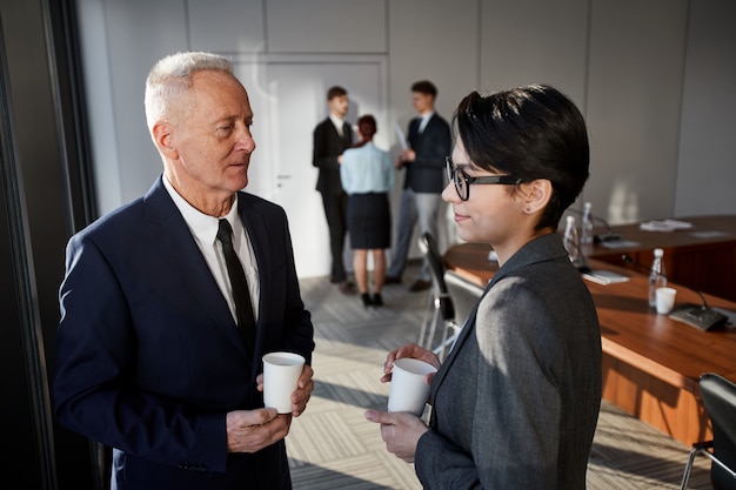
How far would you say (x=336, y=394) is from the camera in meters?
3.99

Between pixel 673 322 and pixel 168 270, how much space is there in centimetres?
247

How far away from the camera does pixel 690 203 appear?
8.57 meters

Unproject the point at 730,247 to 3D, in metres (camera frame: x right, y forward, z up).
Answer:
(2.91, 4.88, -0.02)

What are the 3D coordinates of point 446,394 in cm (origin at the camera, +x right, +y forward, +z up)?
(16, 121, -30)

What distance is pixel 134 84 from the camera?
5.91m

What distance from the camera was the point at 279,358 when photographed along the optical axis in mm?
1473

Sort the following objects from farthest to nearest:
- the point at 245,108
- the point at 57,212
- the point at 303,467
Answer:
the point at 303,467, the point at 57,212, the point at 245,108

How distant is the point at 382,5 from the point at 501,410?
625 centimetres

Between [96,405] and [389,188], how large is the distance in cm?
439

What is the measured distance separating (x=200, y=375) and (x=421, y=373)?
54 cm

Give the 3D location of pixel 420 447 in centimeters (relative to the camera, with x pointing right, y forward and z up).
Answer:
(10, 121, -40)

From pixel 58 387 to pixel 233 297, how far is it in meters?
0.45

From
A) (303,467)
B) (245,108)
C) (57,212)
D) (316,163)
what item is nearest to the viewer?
(245,108)

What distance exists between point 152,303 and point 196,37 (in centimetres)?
523

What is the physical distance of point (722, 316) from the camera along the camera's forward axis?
9.46ft

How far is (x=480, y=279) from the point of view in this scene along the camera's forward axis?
3.70 meters

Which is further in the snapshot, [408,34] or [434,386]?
[408,34]

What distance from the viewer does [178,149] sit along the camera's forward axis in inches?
59.2

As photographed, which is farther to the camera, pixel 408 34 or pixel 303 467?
pixel 408 34

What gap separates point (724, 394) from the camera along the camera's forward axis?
6.46ft

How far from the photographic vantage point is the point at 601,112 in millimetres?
7910

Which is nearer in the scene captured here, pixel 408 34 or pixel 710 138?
pixel 408 34
